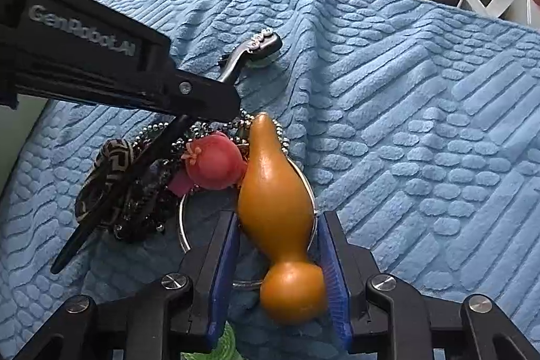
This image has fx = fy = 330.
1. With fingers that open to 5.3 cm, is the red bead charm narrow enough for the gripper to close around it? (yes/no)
yes
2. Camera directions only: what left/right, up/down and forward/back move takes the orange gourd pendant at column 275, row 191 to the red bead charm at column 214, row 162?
left by 2.5 cm, then up by 0.9 cm, then forward by 1.7 cm
